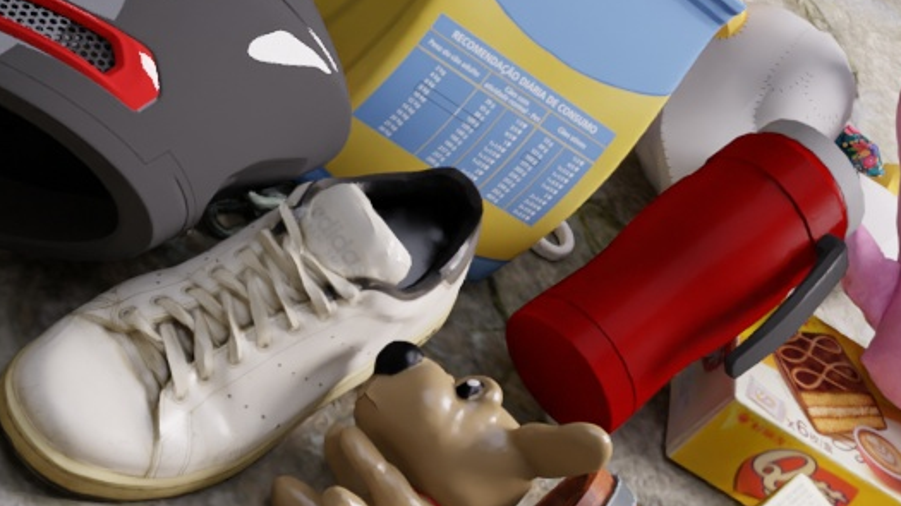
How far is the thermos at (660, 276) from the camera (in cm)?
81.9
